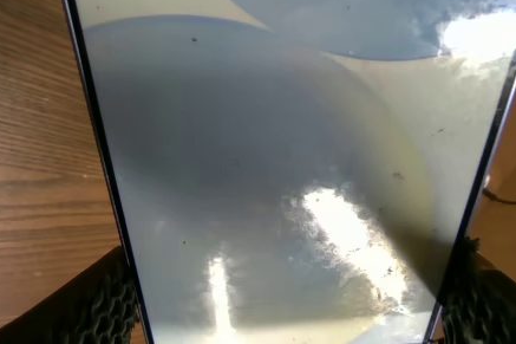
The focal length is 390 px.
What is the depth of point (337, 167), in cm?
7.4
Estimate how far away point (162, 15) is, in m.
0.062
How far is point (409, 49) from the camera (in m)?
0.063
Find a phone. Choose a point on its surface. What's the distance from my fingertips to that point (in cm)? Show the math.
Where the fingertips would meet: pixel (272, 267), depth ≈ 9.5 cm
Phone: pixel (302, 47), depth ≈ 6.4 cm
Forward = object depth - fingertip depth = 6.4 - 9.5 = -3.1 cm
Right of the fingertips ≈ 0.5 cm
Down from the fingertips ≈ -4.8 cm
Straight-line distance = √(forward² + right² + down²) = √((-3.1)² + 0.5² + (-4.8)²) = 5.7 cm
